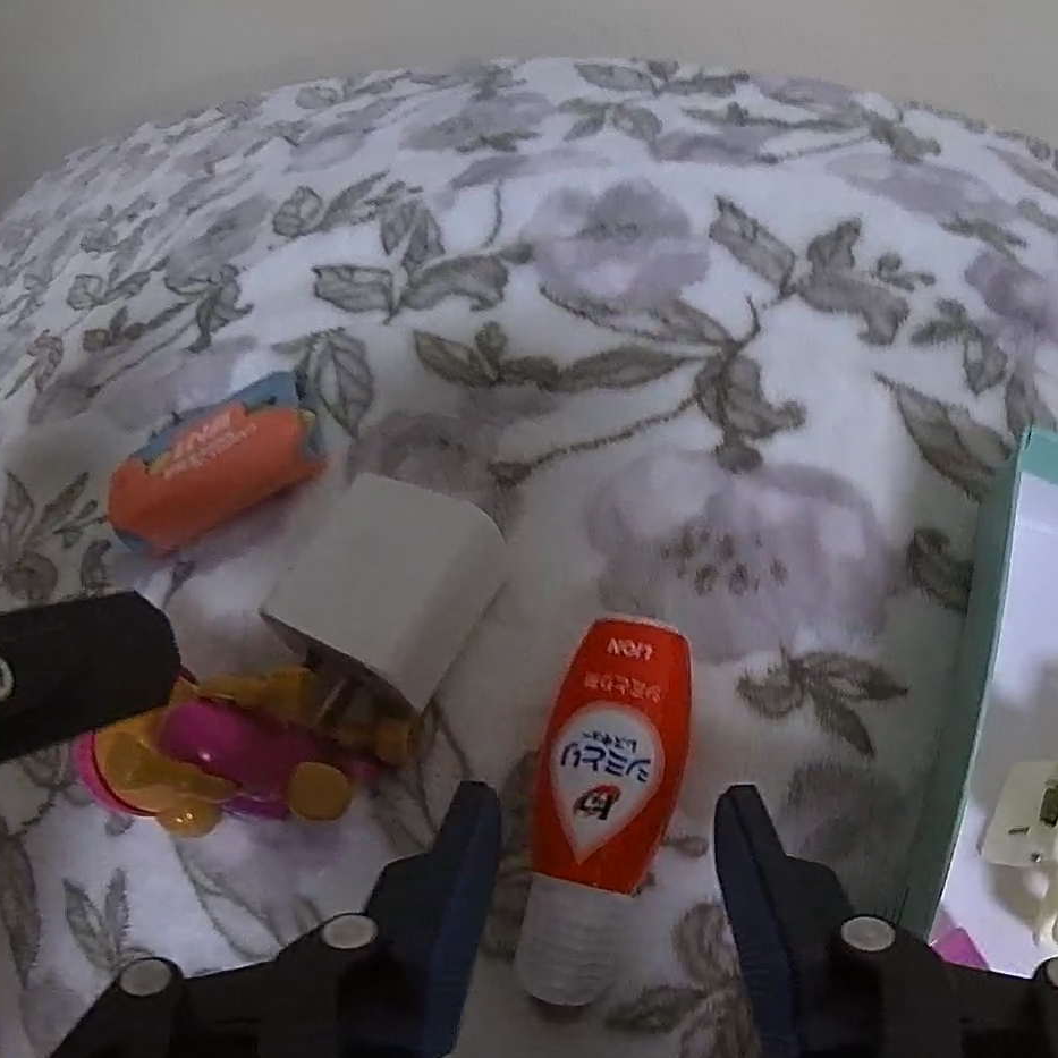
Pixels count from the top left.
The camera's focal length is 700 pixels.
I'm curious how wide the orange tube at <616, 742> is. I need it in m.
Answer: 0.025 m
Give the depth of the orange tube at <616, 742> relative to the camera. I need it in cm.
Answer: 12.8 cm
